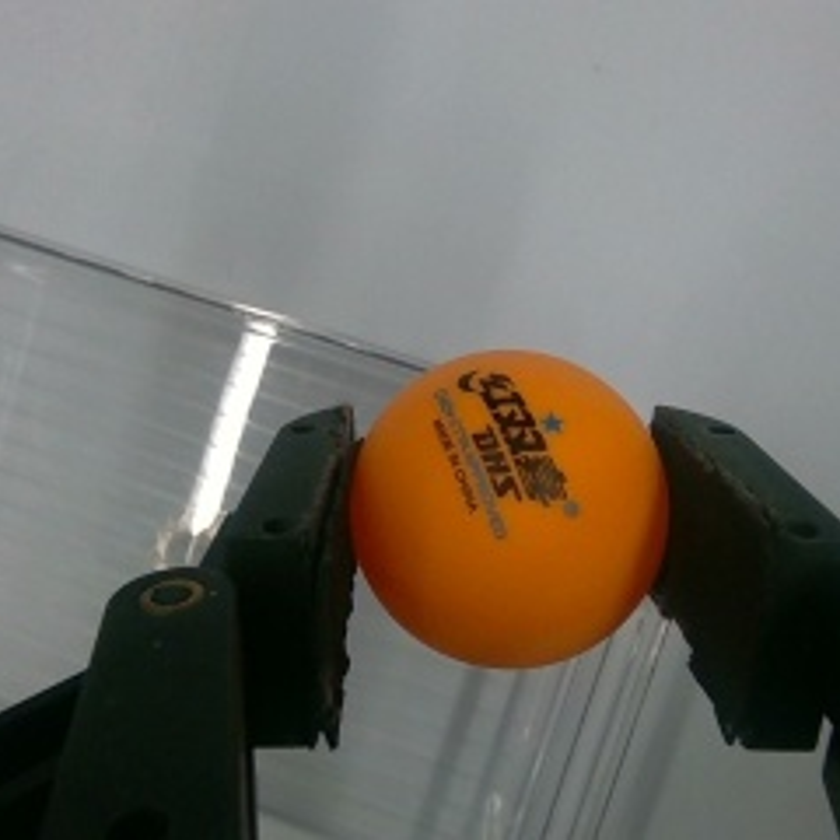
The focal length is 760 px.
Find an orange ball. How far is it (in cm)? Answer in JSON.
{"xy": [505, 495], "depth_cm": 6.9}
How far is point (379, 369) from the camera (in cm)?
24.4
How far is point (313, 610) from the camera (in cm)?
7.1
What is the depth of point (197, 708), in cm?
5.3
